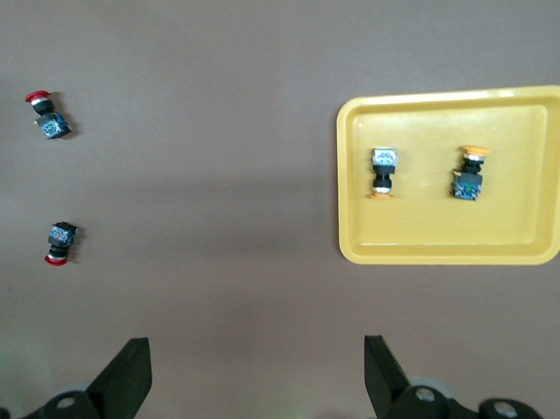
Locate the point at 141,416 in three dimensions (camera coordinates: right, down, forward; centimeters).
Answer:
(-29.9, 44.8, 77.8)

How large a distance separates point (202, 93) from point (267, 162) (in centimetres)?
15.7

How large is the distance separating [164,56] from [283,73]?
20.4 cm

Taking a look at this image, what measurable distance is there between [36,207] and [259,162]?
1.498 ft

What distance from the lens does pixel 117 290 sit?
71.9 centimetres

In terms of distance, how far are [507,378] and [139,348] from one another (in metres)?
0.708

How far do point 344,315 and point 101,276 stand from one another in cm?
47.7

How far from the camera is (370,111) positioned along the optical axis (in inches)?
22.28

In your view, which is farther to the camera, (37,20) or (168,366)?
(168,366)

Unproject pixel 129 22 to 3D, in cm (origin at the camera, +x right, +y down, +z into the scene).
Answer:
(-25.0, -31.1, 60.1)

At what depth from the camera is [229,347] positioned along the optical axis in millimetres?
705

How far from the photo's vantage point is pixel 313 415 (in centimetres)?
70.8

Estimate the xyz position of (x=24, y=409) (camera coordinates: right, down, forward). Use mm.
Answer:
(-587, 459, 829)

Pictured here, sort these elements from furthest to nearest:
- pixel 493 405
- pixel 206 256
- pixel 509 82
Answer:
pixel 206 256 → pixel 509 82 → pixel 493 405

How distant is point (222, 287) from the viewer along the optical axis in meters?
0.679

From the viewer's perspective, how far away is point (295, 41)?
56.6cm

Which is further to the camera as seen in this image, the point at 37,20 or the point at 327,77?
the point at 37,20

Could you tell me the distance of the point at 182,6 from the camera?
1.909 ft

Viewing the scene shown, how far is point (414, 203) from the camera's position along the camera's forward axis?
1.938ft

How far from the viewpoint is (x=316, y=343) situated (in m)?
0.672

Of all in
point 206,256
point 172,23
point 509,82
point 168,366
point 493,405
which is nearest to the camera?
point 493,405

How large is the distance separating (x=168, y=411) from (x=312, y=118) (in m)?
0.667

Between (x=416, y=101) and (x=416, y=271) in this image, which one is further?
(x=416, y=271)
